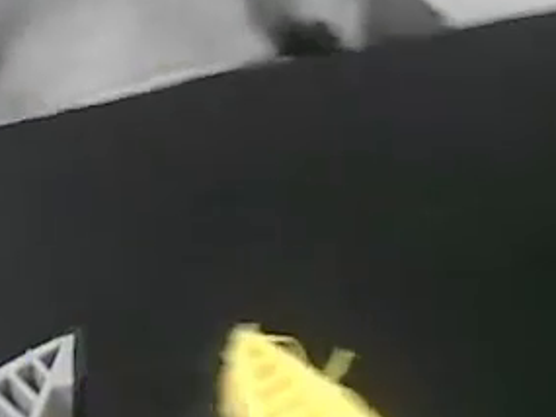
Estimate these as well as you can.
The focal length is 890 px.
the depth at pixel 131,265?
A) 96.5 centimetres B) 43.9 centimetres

B

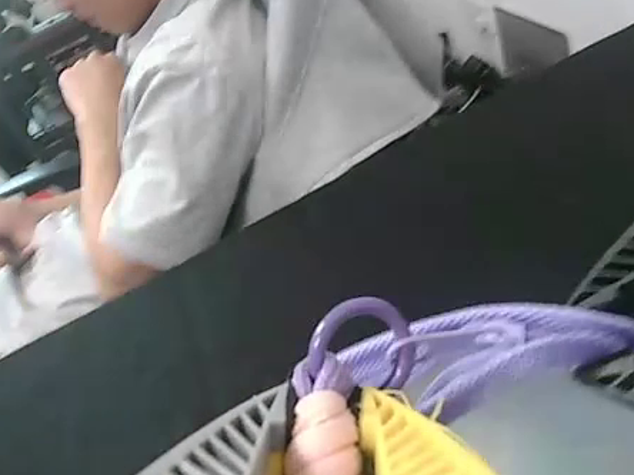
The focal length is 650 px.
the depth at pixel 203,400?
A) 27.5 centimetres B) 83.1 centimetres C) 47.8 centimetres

C

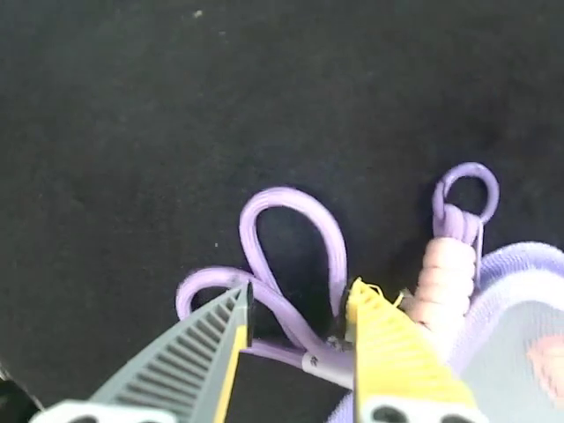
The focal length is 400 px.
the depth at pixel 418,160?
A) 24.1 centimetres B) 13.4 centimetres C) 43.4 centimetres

B

